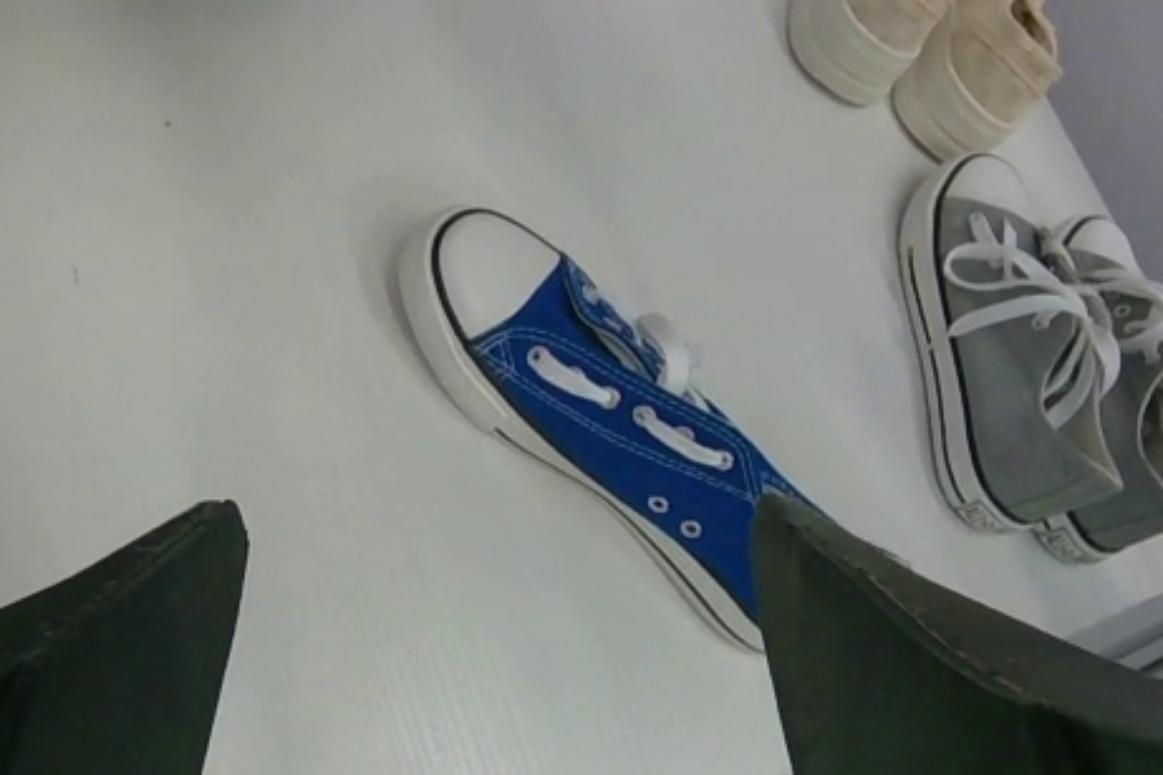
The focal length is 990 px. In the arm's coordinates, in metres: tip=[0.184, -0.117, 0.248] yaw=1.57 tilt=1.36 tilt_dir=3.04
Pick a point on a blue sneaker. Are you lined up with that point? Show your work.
Blue sneaker: pixel (589, 390)
Going straight down, the gripper lands at: (211, 733)
Error right in the image ≈ 0.124 m
Error up in the image ≈ 0.133 m
Image right, in the arm's axes = (cos(yaw), sin(yaw)) = (cos(1.57), sin(1.57)) = (0.001, 1.000)
Image up, in the arm's axes = (-sin(yaw), cos(yaw)) = (-1.000, 0.001)
Move = error right × image right + error up × image up = 0.124 × (0.001, 1.000) + 0.133 × (-1.000, 0.001) = (-0.133, 0.124) m
Target = tip + move = (0.184, -0.117) + (-0.133, 0.124) = (0.051, 0.007) m
Distance to move = √((-0.133)² + 0.124²) = 0.182 m
Lined up (within 0.02 m)? 0.182 ≥ 0.02, so no
